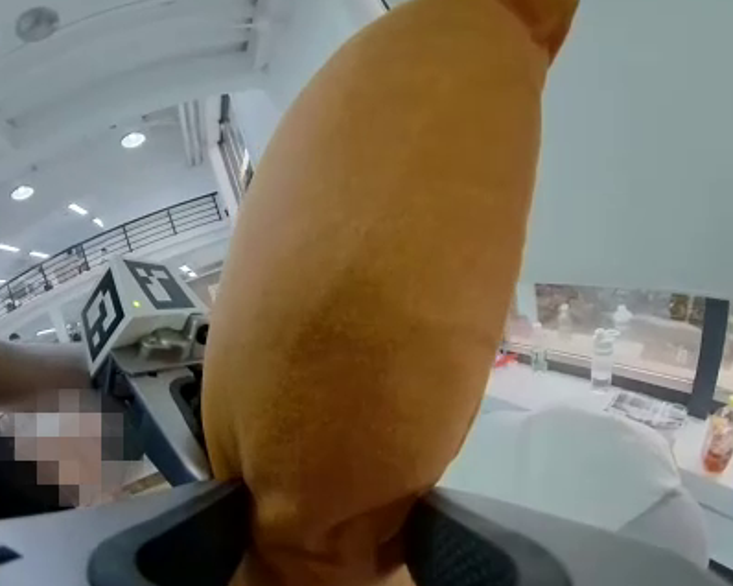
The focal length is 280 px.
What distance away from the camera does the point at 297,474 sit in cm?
7.7

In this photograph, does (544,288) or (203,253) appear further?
(203,253)

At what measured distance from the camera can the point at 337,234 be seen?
0.08 metres

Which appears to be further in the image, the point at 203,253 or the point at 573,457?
the point at 203,253

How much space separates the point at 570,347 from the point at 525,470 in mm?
698

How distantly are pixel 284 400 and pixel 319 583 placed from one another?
0.267 ft

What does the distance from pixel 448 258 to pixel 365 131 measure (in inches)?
1.73

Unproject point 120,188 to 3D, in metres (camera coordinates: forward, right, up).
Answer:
(5.083, -5.606, 2.767)

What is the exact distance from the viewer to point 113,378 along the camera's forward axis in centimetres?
13.6

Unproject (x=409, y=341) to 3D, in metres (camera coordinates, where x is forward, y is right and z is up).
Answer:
(0.078, 0.012, -0.013)

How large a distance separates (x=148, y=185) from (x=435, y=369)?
816.8cm

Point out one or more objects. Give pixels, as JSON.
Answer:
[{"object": "seat", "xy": [601, 456]}]

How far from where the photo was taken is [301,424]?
3.09 inches

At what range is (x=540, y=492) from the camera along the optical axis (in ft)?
2.06

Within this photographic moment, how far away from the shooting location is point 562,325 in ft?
4.04

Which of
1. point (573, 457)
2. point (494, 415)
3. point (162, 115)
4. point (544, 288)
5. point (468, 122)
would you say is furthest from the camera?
point (162, 115)

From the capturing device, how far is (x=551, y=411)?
0.73 metres

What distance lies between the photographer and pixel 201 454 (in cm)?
11.5
